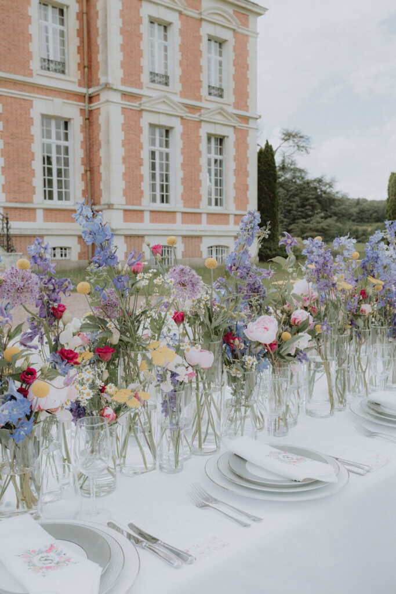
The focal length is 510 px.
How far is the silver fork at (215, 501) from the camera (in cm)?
102.6
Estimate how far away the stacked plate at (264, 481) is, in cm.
104.6
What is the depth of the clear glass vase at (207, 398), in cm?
123.6
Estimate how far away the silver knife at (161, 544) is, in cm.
86.6
